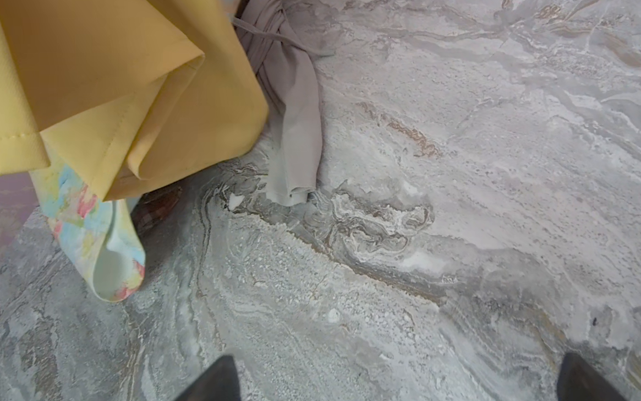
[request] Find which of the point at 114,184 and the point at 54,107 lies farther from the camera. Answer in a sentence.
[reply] From the camera's viewpoint, the farther of the point at 114,184 and the point at 54,107 is the point at 114,184.
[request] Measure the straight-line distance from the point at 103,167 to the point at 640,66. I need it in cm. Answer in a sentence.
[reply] Measured point to point, the point at 103,167 and the point at 640,66 are 40.9 centimeters apart.
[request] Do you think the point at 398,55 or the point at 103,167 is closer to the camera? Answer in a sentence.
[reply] Between the point at 398,55 and the point at 103,167, the lens is nearest to the point at 103,167.
